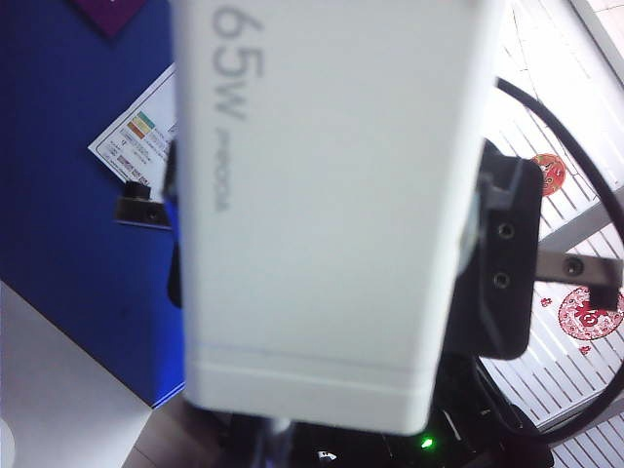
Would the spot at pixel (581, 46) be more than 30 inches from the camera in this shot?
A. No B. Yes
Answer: B. Yes
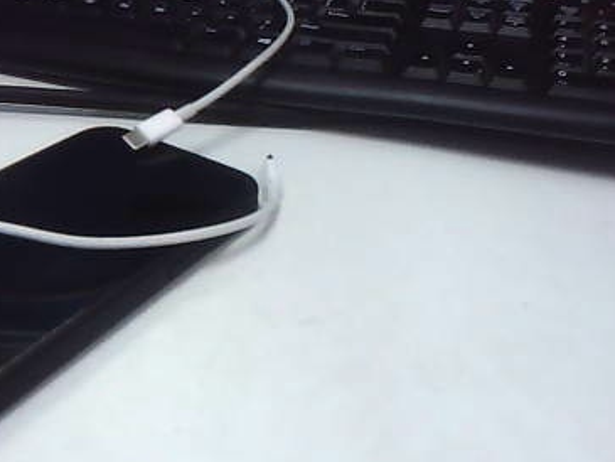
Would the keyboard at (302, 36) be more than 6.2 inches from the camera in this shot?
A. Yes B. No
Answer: A. Yes
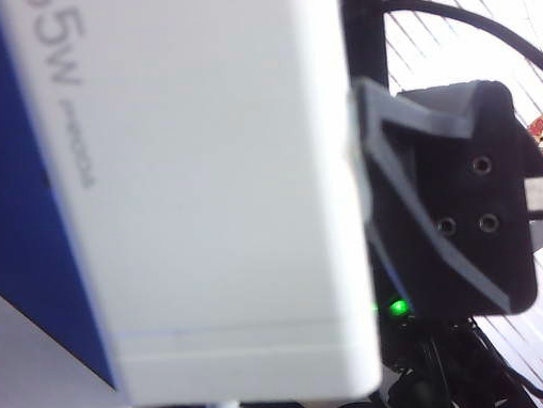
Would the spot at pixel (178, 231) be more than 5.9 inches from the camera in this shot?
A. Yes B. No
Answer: B. No
